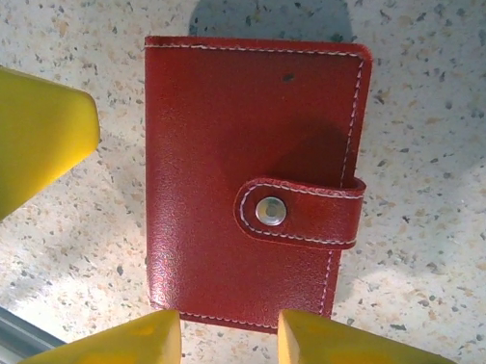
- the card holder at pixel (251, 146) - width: 7.4 cm.
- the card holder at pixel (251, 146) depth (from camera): 12.1 cm.
